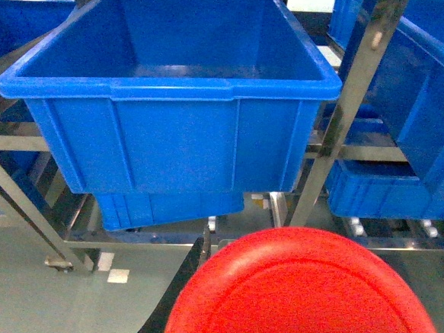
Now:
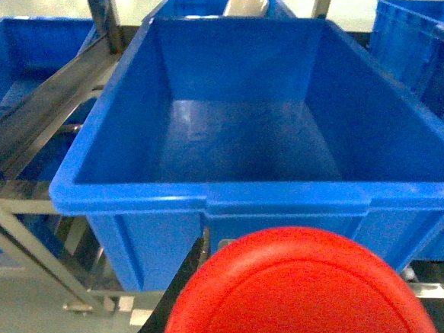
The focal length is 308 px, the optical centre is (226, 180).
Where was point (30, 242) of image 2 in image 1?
[8, 184]
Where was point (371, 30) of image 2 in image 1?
[331, 10]
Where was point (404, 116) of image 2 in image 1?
[298, 51]
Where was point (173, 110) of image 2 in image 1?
[137, 73]
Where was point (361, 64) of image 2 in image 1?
[281, 19]
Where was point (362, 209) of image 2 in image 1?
[225, 95]
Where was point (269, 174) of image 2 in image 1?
hidden
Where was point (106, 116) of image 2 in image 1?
[53, 45]
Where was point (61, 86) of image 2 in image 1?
hidden
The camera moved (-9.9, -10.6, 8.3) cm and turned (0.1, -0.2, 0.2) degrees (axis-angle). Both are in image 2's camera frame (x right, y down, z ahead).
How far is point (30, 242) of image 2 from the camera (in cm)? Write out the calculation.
In image 1: (8, 184)
Lens distortion: small
With the camera's turn undone = (8, 184) rotated by (-0.1, 0.2, -0.2) degrees = (10, 185)
Disparity in y = 185 - 242 = -57 px
Pixels from centre = 185 - 180 = 5 px
Depth = (focal length · move down - pixels from centre · move ahead) / disparity = (308 · (-10.6) - 5 · 8.3) / (-57) = (-3264.8 - 41.5) / (-57) = -3306.3 / (-57) = 58.0 cm
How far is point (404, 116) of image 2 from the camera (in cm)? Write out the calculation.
In image 1: (298, 51)
Lens distortion: small
With the camera's turn undone = (298, 51) rotated by (-0.1, 0.2, -0.2) degrees = (299, 51)
Disparity in x = 299 - 404 = -105 px
Pixels from centre = 299 - 226 = 73 px
Depth = (focal length · move right - pixels from centre · move ahead) / disparity = (308 · (-9.9) - 73 · 8.3) / (-105) = (-3049.2 - 605.9) / (-105) = -3655.1 / (-105) = 34.8 cm
